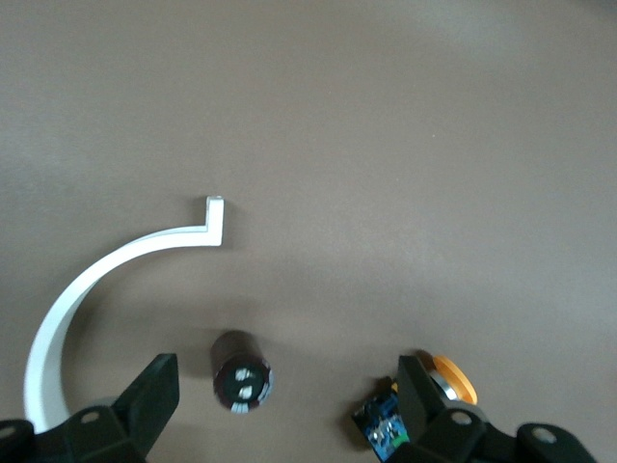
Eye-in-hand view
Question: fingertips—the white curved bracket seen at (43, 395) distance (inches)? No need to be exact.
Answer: 5 in.

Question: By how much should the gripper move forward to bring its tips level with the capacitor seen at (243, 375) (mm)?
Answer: 21 mm.

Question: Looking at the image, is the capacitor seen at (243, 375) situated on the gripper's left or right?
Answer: Left.

